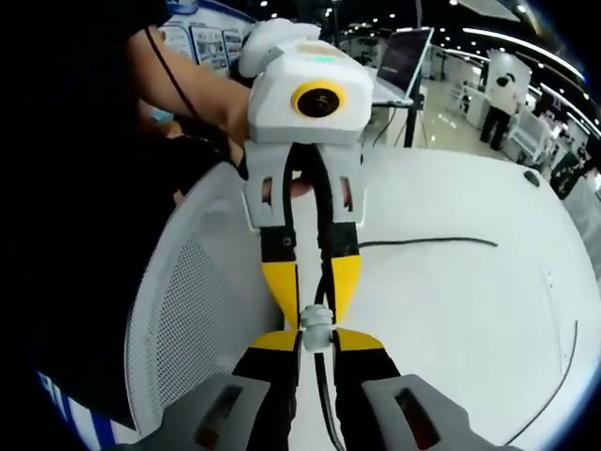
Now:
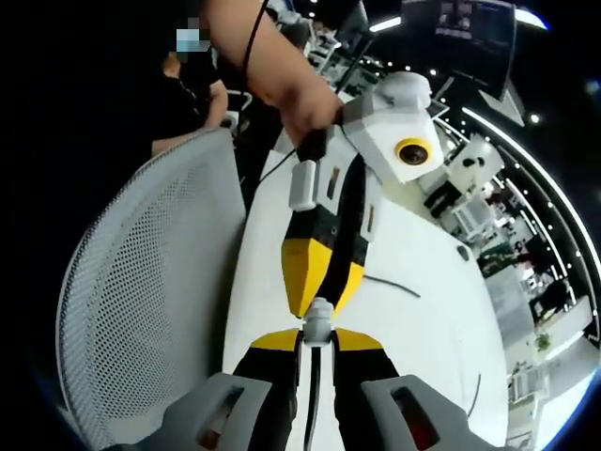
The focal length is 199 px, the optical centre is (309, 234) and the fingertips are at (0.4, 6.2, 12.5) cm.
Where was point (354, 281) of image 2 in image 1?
[347, 275]
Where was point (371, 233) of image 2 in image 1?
[355, 211]
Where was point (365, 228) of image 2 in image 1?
[343, 211]
